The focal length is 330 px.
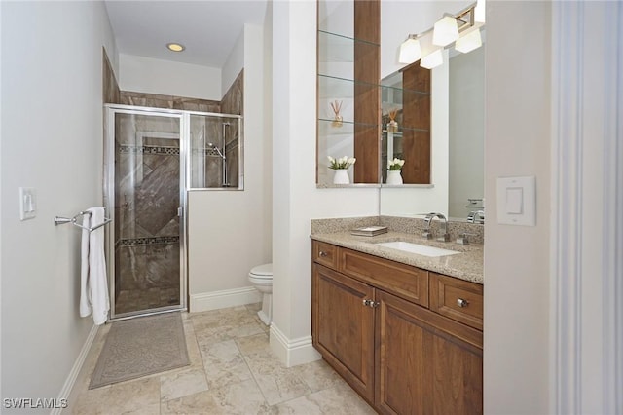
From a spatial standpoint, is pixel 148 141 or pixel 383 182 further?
pixel 148 141

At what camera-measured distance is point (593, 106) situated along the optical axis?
0.61 metres

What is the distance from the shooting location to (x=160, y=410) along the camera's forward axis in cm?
170

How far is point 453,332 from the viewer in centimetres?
116

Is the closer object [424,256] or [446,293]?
[446,293]

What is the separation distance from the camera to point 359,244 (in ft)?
5.68

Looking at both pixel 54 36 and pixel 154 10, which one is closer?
pixel 54 36

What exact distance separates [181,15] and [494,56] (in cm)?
313

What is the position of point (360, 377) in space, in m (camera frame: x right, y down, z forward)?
(0.25, 0.86, 1.66)

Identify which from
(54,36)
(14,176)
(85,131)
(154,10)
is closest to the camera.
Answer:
(14,176)

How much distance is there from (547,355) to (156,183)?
3296mm

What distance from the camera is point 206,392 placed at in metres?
1.86

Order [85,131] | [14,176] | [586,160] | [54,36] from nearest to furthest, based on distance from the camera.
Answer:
[586,160]
[14,176]
[54,36]
[85,131]

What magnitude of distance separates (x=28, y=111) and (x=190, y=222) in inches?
77.0

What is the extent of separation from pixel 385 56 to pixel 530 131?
1.93m

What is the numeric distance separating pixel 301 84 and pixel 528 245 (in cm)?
173

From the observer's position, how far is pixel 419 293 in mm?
1307

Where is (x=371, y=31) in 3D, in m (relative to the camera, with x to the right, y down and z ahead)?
(0.46, -1.34, 2.50)

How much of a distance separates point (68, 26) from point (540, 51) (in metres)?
2.18

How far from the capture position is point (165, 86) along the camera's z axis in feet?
13.6

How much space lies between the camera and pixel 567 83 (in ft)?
2.09

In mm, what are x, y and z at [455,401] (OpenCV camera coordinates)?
(508, 688, 1157)

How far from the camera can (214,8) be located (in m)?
2.96
